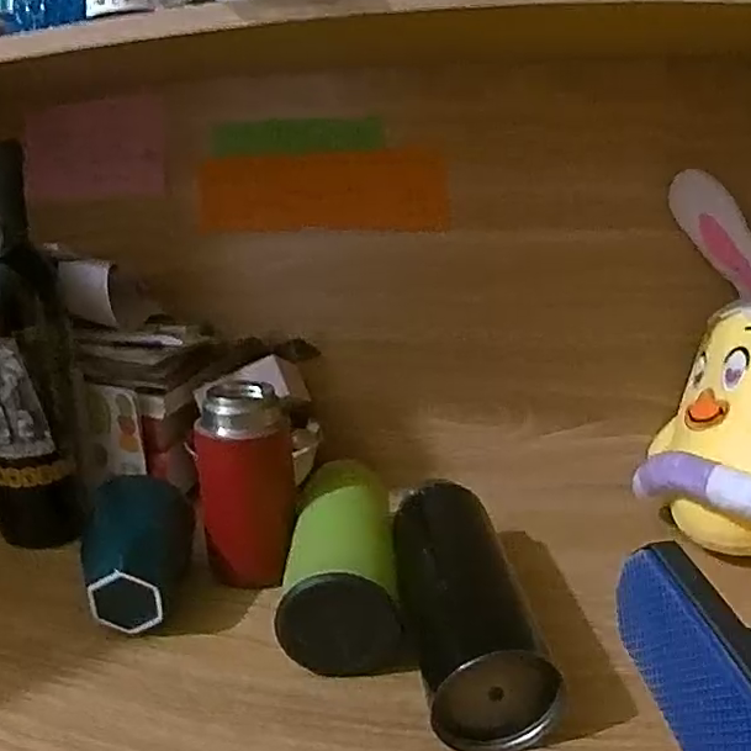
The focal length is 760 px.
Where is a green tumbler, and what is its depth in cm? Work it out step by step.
Pixel: (339, 623)
Edge pixels: (283, 575), (394, 562)
Apparent size = sqrt((394 - 283)^2 + (575 - 562)^2) = 112 px
Actual size ≈ 5.9 cm
Depth = focal length * actual size / apparent size = 760 * 5.9 / 112 = 40.0 cm
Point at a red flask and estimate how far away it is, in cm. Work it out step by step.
Pixel: (243, 450)
Edge pixels: (238, 379), (250, 588)
Apparent size = sqrt((250 - 238)^2 + (588 - 379)^2) = 209 px
Actual size ≈ 13.4 cm
Depth = focal length * actual size / apparent size = 760 * 13.4 / 209 = 48.7 cm
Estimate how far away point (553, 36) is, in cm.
41.9
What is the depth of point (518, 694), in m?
0.307
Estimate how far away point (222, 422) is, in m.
0.456
